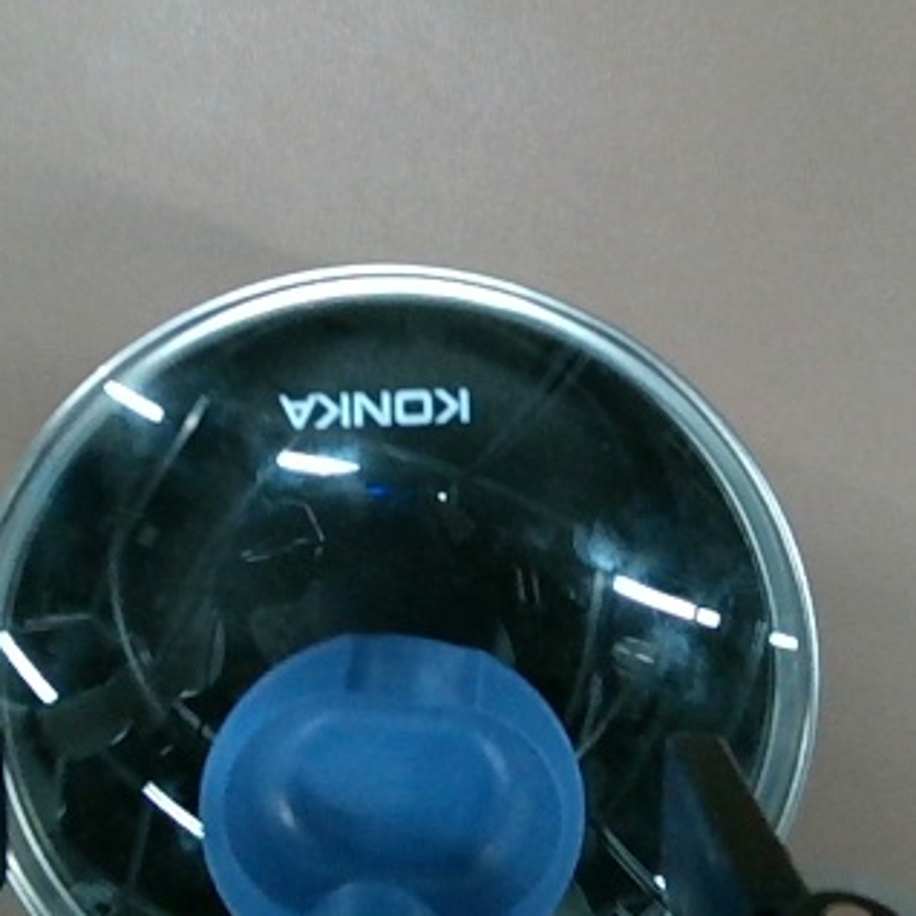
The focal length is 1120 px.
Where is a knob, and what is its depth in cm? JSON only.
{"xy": [393, 796], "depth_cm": 17.2}
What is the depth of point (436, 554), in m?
0.210
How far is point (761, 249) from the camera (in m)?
0.307
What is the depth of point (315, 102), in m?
0.301
